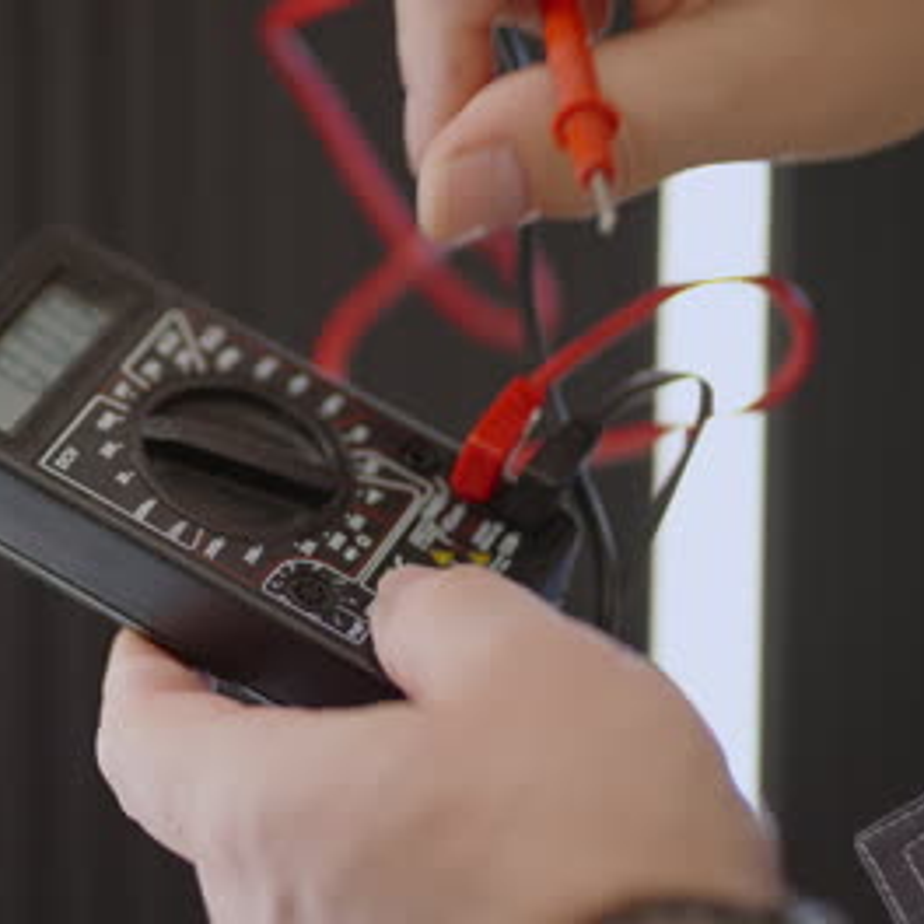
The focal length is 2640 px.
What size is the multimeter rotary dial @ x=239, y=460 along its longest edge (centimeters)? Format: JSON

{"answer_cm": 4.1}

